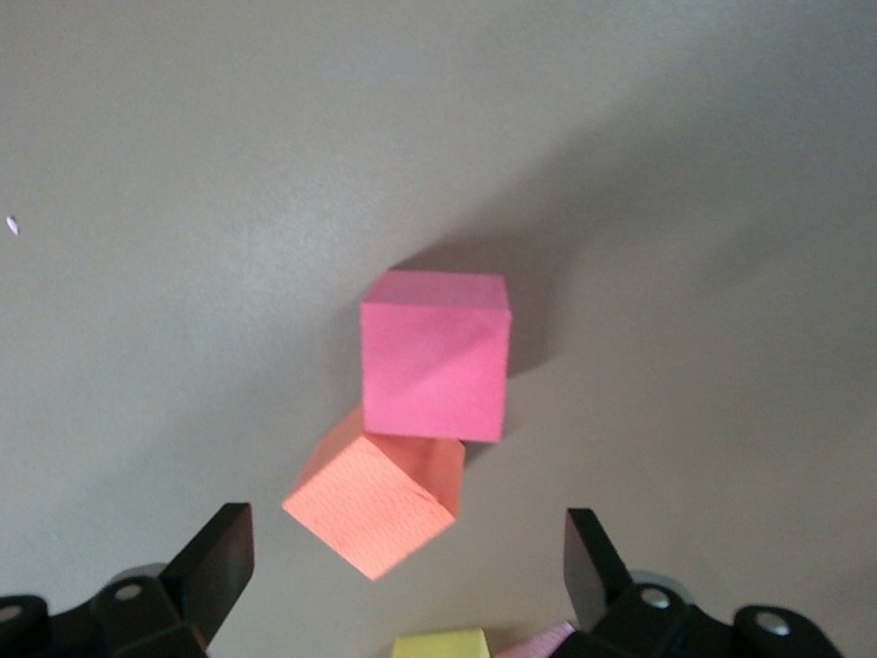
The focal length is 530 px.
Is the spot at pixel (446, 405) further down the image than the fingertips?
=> No
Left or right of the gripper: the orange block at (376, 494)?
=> Left
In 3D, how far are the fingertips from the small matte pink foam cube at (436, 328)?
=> 82 millimetres
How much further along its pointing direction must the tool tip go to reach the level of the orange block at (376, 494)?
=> 78 millimetres
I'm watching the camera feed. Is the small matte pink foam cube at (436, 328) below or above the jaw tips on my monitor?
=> Above
